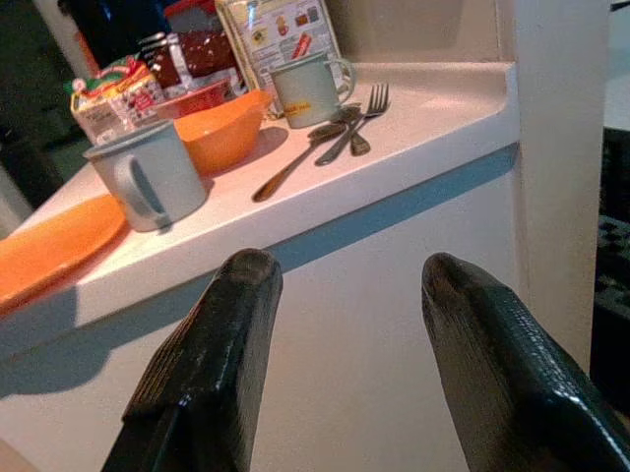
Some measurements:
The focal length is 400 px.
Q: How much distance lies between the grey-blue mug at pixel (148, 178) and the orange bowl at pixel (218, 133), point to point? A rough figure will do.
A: 0.11 metres
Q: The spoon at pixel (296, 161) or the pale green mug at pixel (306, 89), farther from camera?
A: the pale green mug
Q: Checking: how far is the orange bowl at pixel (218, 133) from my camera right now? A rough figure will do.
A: 0.42 metres
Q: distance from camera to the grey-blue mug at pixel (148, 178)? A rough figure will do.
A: 0.34 metres
